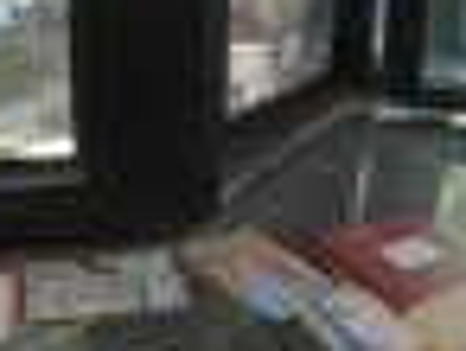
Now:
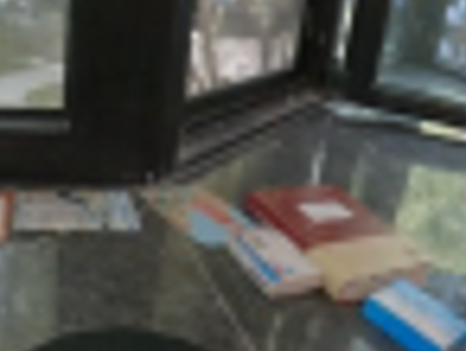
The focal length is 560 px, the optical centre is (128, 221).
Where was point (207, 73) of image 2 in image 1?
[232, 86]
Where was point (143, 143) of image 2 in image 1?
[179, 183]
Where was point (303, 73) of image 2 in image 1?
[340, 76]
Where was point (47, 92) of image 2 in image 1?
[53, 134]
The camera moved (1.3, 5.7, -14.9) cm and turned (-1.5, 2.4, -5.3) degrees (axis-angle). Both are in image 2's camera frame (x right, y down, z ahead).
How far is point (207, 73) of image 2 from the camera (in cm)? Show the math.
In image 1: (232, 86)
Lens distortion: too large to triangulate
Depth ≈ 92.7 cm
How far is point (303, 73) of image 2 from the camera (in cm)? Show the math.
In image 1: (340, 76)
Lens distortion: too large to triangulate
Depth ≈ 126.6 cm
